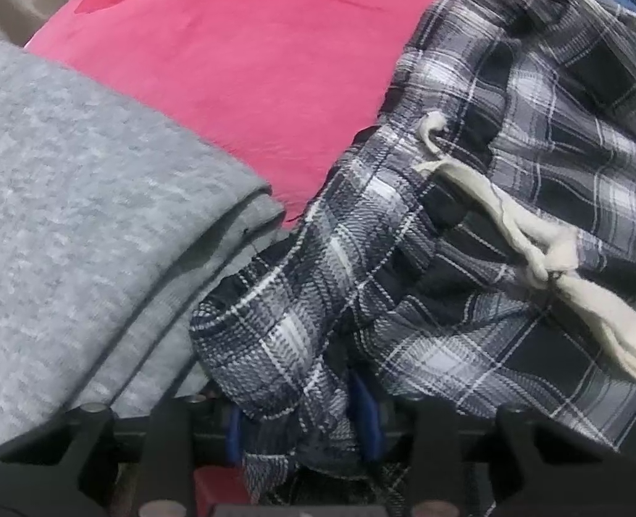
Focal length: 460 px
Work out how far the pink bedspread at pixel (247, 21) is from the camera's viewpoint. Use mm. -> ~238 mm
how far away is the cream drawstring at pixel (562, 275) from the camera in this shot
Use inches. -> ~6.0 in
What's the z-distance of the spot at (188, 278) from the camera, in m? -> ~0.135 m
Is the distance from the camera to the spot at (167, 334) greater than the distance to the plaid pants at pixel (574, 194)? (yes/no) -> no
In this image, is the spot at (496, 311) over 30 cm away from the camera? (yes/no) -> no
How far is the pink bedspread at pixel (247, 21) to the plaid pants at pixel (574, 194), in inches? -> ~7.7 in
